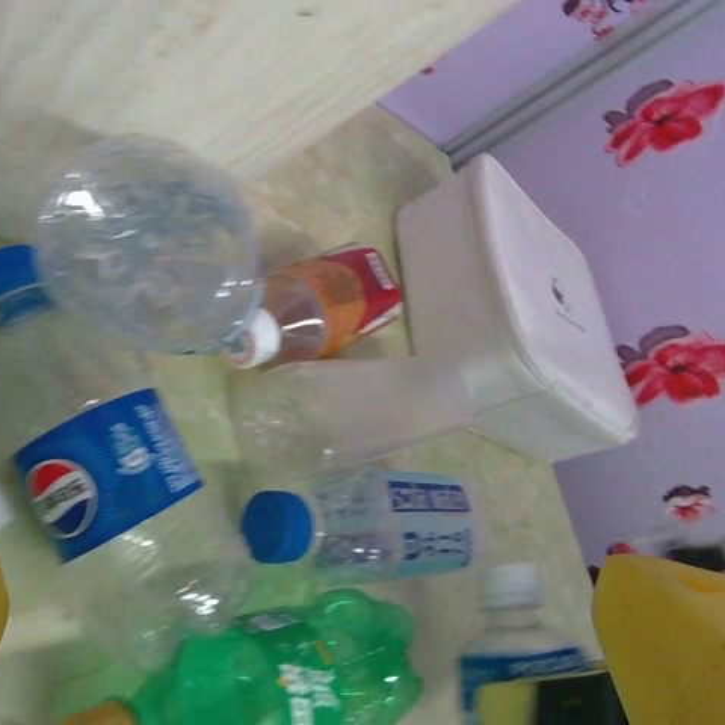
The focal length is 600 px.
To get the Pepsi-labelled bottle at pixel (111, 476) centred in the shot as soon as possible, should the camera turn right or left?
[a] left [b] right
[a]
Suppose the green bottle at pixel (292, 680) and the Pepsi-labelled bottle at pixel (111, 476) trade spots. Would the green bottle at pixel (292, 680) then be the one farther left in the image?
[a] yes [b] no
[a]
